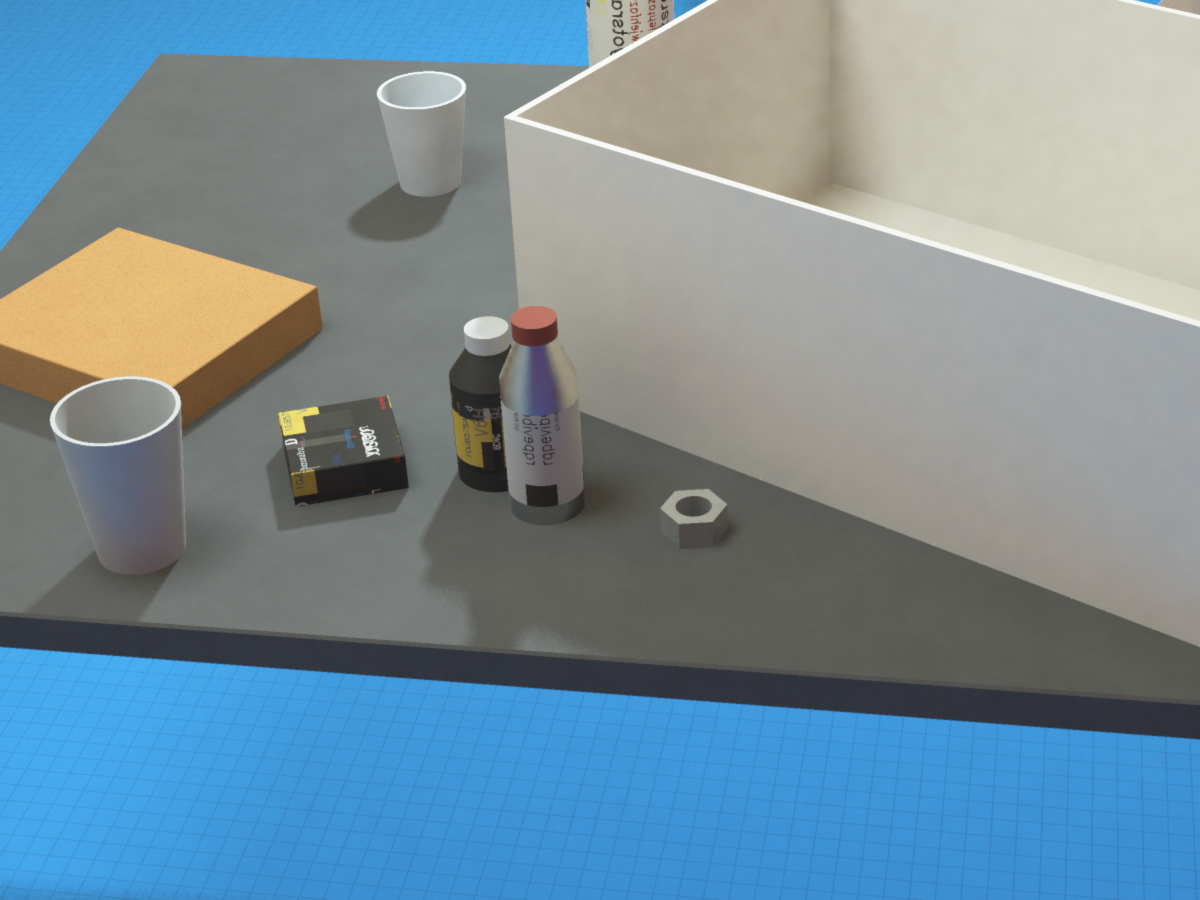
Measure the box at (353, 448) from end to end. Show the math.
Real size ≈ 8.0 cm
Edges: (286, 460), (400, 441)
Size in pixels = √((400 − 286)² + (460 − 441)²) = 116 px
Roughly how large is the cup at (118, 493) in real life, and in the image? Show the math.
Real size ≈ 12.9 cm
Edges: (114, 378), (121, 573)
Size in pixels = √((121 − 114)² + (573 − 378)²) = 195 px
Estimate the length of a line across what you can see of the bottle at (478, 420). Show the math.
Real size ≈ 12.1 cm
Edges: (477, 489), (481, 317)
Size in pixels = √((481 − 477)² + (489 − 317)²) = 172 px
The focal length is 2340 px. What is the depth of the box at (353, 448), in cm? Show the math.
Distance = focal length × real size ÷ size in pixels = 2340 × 8.0 ÷ 116 = 161.4 cm
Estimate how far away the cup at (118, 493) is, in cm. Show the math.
Distance = focal length × real size ÷ size in pixels = 2340 × 12.9 ÷ 195 = 154.8 cm
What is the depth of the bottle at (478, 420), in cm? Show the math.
Distance = focal length × real size ÷ size in pixels = 2340 × 12.1 ÷ 172 = 164.6 cm
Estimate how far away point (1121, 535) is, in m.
1.432
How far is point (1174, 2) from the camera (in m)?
2.937
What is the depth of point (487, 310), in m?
1.824
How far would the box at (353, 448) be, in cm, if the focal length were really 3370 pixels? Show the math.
Distance = focal length × real size ÷ size in pixels = 3370 × 8.0 ÷ 116 = 232.4 cm
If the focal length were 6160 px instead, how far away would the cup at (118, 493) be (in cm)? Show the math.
Distance = focal length × real size ÷ size in pixels = 6160 × 12.9 ÷ 195 = 407.5 cm
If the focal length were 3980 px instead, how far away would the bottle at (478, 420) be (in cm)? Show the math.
Distance = focal length × real size ÷ size in pixels = 3980 × 12.1 ÷ 172 = 280.0 cm
